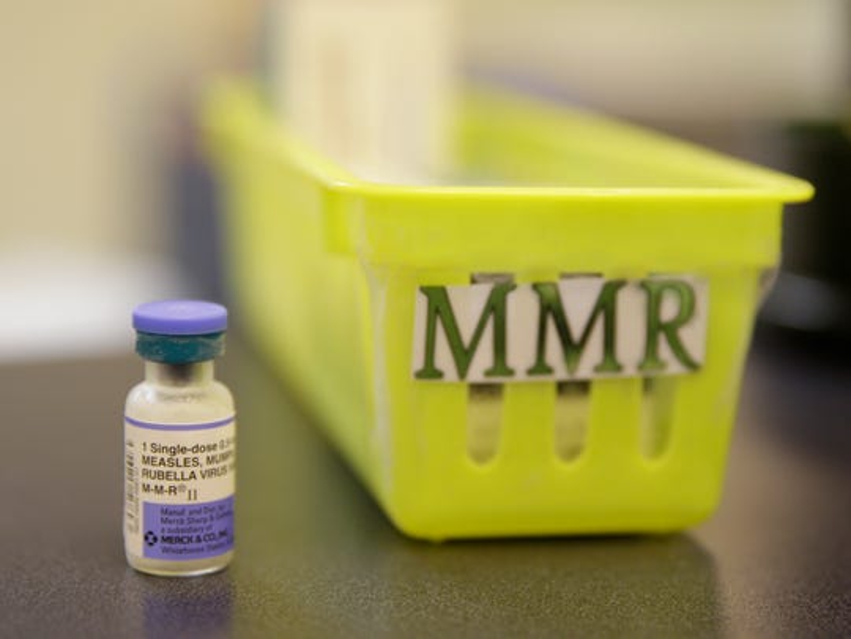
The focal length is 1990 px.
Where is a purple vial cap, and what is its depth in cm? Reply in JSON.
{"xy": [180, 317], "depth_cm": 31.2}
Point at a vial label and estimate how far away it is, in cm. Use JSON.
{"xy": [178, 489], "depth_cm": 31.2}
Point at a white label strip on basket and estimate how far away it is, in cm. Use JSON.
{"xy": [560, 328], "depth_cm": 32.5}
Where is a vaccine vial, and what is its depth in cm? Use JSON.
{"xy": [178, 445], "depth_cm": 31.2}
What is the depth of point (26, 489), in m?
0.364
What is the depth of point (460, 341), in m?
0.322
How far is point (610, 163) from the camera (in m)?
0.428
